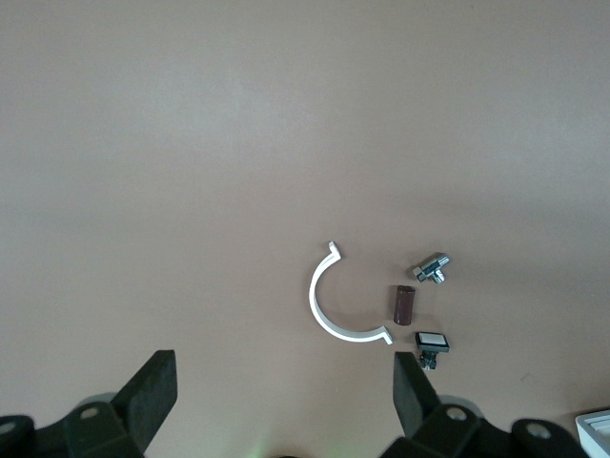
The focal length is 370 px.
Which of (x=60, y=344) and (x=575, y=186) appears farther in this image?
(x=60, y=344)

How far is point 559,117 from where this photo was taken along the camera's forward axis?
545 mm

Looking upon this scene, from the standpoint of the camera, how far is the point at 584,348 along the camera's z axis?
0.61 m

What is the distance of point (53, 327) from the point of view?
2.335ft

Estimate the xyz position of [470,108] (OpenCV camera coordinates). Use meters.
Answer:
(0.245, -0.188, 0.554)

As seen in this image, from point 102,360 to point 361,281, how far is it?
0.53 meters

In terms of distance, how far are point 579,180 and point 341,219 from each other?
0.37m

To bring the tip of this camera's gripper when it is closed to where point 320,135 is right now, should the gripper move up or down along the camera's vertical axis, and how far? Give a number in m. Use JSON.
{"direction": "up", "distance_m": 0.217}

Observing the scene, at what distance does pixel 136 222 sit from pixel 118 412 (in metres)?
0.59

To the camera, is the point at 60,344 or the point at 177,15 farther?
the point at 60,344

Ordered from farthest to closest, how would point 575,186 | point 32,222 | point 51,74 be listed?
point 32,222 → point 51,74 → point 575,186

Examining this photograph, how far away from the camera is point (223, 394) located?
705mm

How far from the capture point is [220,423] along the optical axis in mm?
720

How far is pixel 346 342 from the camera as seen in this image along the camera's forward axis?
65.6 centimetres

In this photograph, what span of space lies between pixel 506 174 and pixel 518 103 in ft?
0.34

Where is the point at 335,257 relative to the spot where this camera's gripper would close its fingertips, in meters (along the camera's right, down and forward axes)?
(0.054, -0.023, 0.438)

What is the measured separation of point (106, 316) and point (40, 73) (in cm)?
43.5

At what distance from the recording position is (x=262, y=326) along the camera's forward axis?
26.25 inches

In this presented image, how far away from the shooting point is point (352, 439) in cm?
69.8

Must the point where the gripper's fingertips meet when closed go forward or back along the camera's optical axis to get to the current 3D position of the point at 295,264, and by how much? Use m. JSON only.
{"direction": "forward", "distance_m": 0.471}

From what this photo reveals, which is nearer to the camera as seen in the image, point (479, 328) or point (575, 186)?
point (575, 186)

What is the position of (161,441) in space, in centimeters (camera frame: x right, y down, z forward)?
(-29.8, 42.3, 74.4)

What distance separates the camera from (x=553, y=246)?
585mm

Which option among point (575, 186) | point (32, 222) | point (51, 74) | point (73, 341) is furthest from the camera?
point (73, 341)

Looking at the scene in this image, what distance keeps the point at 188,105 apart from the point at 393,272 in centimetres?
43.4

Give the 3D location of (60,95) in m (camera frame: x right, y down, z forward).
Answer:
(-0.415, -0.230, 0.613)

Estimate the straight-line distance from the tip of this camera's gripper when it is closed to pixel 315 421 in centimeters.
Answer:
60.9
